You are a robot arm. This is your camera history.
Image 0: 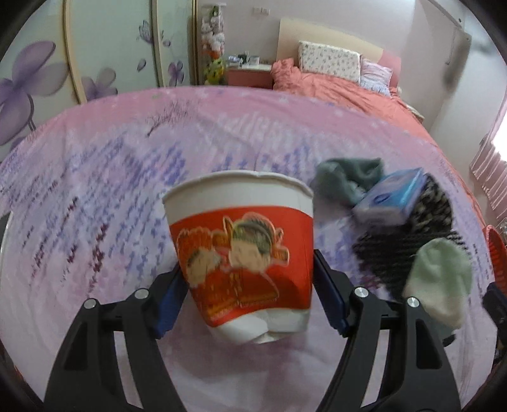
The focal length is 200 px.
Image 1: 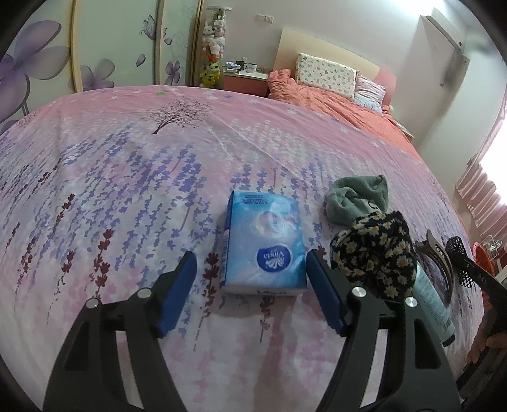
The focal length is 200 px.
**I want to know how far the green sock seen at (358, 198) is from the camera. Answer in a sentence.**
Looking through the camera, the green sock seen at (358, 198) is about 17.8cm away.

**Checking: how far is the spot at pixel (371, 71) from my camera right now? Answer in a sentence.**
In this image, the depth of the spot at pixel (371, 71) is roughly 149.8cm.

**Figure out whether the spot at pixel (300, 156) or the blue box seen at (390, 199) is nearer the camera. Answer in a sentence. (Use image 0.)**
The nearer to the camera, of the blue box seen at (390, 199) and the spot at pixel (300, 156), is the blue box seen at (390, 199).

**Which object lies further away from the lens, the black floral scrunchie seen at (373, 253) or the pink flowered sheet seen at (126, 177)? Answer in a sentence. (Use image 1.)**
Of the black floral scrunchie seen at (373, 253) and the pink flowered sheet seen at (126, 177), the more distant from the viewpoint is the pink flowered sheet.

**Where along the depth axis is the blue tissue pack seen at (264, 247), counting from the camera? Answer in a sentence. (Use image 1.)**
Measured from the camera, the blue tissue pack seen at (264, 247) is 11.5cm away.

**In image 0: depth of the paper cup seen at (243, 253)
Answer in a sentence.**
The range from the camera to the paper cup seen at (243, 253) is 7.7cm.

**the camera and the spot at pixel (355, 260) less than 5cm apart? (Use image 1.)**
No

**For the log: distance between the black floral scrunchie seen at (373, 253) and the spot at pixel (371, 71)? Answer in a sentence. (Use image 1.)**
A straight line from the black floral scrunchie seen at (373, 253) to the spot at pixel (371, 71) would be 245.1cm long.

